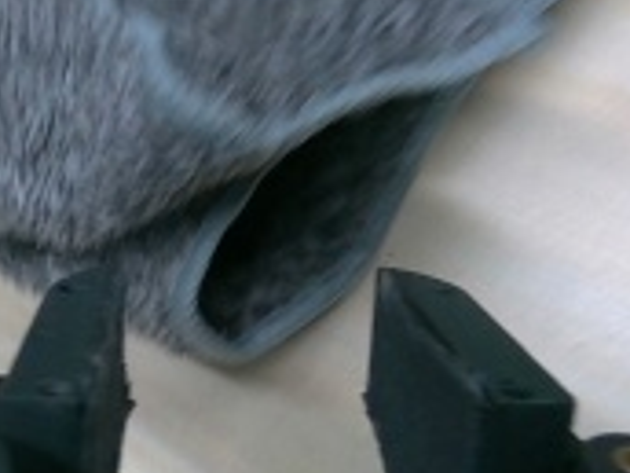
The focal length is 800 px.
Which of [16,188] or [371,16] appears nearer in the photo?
[16,188]

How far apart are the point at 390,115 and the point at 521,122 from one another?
0.03 m

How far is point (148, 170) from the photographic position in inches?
5.70

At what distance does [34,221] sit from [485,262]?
3.56 inches

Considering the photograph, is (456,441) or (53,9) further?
(53,9)

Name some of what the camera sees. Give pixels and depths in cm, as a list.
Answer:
- towel (287, 254): 16.5 cm

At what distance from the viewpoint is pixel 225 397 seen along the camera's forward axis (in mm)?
155

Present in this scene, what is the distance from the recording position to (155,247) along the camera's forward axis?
0.15m

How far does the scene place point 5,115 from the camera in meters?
0.17

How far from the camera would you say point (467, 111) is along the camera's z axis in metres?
0.18

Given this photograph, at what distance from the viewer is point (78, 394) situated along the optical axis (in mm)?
69

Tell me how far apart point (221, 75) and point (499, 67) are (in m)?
0.06

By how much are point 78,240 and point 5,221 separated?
0.69 inches

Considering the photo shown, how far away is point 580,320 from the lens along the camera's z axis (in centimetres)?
15.8

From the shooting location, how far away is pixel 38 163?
16.1cm

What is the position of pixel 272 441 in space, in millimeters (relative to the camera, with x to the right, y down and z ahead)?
(-8, 39, 150)

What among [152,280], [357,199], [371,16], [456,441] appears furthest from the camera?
[371,16]

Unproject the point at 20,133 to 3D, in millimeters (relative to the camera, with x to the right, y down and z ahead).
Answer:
(-64, -22, 166)
